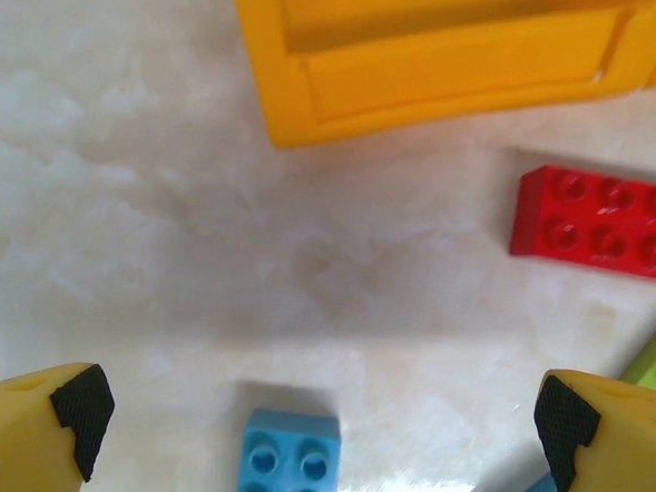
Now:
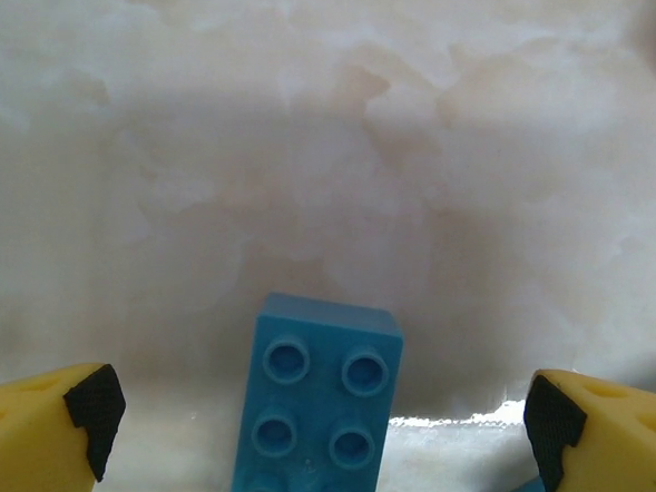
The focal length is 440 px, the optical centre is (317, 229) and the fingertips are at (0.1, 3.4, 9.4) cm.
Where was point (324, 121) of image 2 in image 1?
[287, 289]
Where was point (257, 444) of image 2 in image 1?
out of view
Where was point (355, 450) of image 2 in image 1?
out of view
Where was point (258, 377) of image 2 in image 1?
[245, 472]
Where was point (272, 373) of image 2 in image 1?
[254, 468]
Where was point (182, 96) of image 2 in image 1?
[193, 276]
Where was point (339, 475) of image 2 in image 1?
out of view
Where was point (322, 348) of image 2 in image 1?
[288, 449]
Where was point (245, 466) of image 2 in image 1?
out of view
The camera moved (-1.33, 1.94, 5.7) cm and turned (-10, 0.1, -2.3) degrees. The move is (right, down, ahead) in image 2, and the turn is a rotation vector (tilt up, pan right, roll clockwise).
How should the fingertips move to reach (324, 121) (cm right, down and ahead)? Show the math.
Match in image 1: (287, 289)
Lens distortion: small
Corrected for the turn = (287, 289) rotated by (10, -0.1, 2.3) degrees = (286, 211)
Disparity in y = 211 - 121 = 90 px
Pixels from centre = 211 - 229 = -18 px
Depth = (focal length * move down - pixels from centre * move ahead) / disparity = (440 * 1.94 - (-18) * 5.7) / 90 = (853.6 - (-102.6)) / 90 = 956.2 / 90 = 10.6 cm
Right of the camera = (x - centre x) * depth / focal length = (324 - 317) * 10.6 / 440 = 0.2 cm
Down from the camera = (y - centre y) * depth / focal length = (121 - 229) * 10.6 / 440 = -2.6 cm
Offset = (right, down, depth) - fingertips = (0.2, -2.6, 10.6) - (0.1, 3.4, 9.4) = (0.1, -6.0, 1.2) cm
Between the fingers? no
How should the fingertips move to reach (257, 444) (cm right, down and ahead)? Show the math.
Match in image 1: out of view, so can't triangulate
Depth by eye: about 9.2 cm
Right of the camera = (x - centre x) * depth / focal length = (257 - 317) * 9.2 / 440 = -1.3 cm
Down from the camera = (y - centre y) * depth / focal length = (444 - 229) * 9.2 / 440 = 4.5 cm
Offset = (right, down, depth) - fingertips = (-1.3, 4.5, 9.2) - (0.1, 3.4, 9.4) = (-1.4, 1.1, -0.2) cm
Between the fingers? yes
